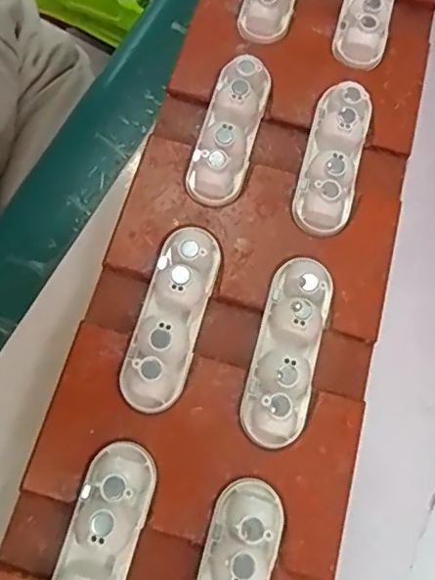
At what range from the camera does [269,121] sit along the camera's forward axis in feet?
0.728

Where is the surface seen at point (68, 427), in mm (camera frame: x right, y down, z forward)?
(-47, 43, 190)

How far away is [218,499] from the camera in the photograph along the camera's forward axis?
186 millimetres

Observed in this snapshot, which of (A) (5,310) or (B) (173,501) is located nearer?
(B) (173,501)

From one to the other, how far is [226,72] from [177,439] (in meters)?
0.134

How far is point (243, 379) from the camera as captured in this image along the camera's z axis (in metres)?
0.195

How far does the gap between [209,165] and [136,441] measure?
0.309 feet

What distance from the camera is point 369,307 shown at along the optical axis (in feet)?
0.666

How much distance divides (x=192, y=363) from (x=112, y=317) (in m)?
0.032

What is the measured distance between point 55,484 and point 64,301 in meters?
0.067

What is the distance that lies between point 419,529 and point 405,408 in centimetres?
3.9

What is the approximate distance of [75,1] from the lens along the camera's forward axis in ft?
1.843

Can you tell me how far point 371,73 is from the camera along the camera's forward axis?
224mm

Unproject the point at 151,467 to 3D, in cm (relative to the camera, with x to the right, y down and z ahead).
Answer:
(-2.0, 5.4, 18.7)

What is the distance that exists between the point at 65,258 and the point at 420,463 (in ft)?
0.492

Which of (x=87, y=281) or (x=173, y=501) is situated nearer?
(x=173, y=501)

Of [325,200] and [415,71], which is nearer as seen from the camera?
[325,200]

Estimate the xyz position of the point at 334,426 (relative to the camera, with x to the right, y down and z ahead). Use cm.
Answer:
(3.8, 4.4, 19.3)

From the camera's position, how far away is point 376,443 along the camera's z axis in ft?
0.667

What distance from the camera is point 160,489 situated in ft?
0.613

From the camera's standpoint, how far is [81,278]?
225 millimetres
